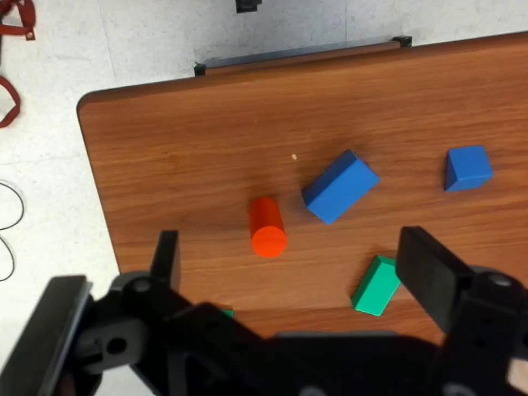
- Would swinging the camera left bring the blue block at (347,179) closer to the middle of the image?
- No.
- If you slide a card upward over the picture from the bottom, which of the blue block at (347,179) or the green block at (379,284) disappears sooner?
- The green block.
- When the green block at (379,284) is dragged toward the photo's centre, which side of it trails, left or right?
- Right.
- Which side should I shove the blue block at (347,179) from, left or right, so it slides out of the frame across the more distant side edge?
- Right.
